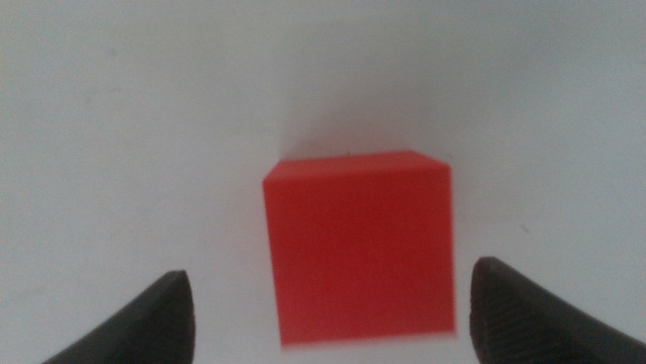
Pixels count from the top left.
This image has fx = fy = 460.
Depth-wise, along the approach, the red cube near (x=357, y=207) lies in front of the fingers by 1.6cm.
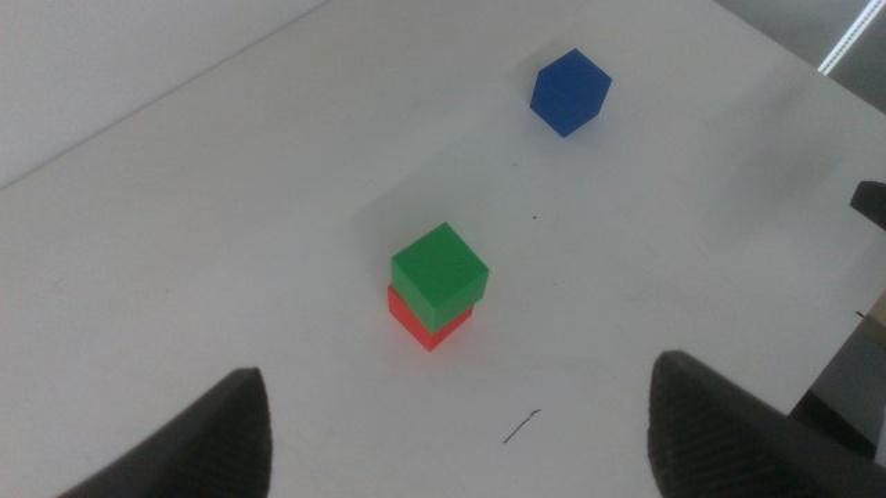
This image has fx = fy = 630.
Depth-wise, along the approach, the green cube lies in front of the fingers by 28.5cm.
